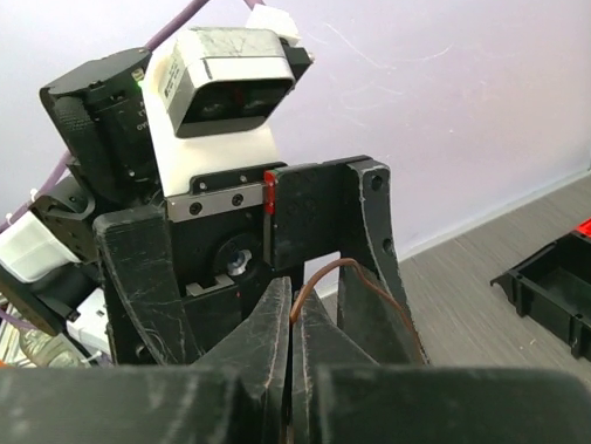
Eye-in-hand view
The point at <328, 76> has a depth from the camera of 676 mm.
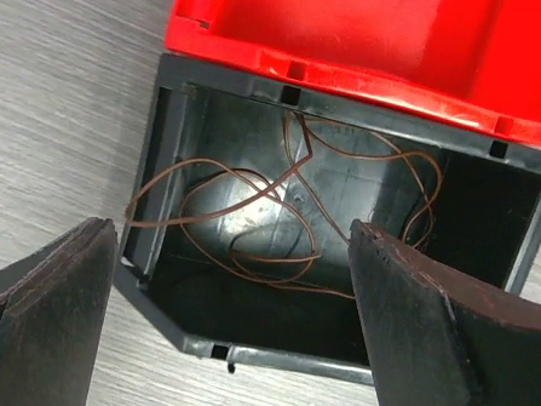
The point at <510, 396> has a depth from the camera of 67 mm.
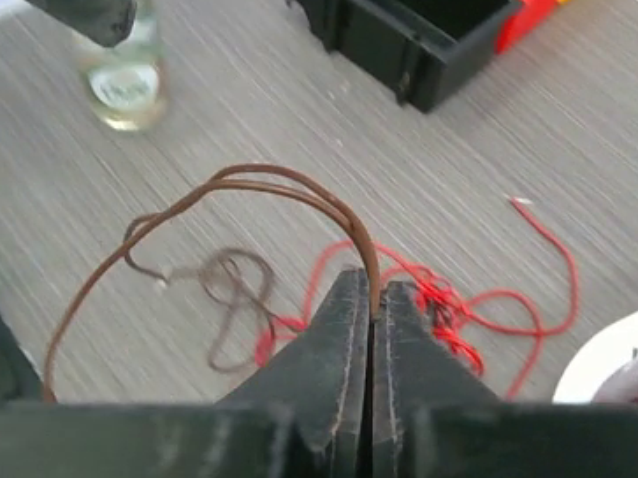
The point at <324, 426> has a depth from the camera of 75 mm.
